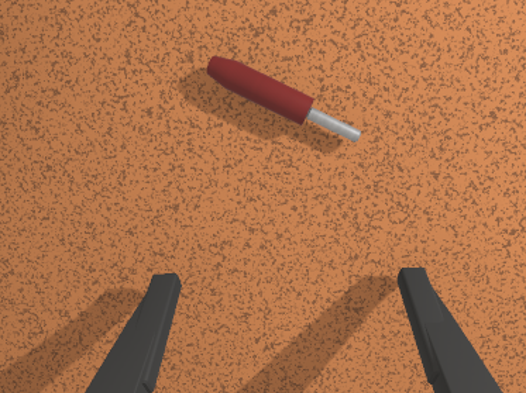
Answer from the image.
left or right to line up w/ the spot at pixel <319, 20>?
Right.
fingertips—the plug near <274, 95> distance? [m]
0.058m.
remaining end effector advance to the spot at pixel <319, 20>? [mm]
48mm.
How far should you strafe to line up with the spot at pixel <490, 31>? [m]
0.063m right.
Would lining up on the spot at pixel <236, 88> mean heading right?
No.
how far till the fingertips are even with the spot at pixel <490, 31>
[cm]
4.2cm.
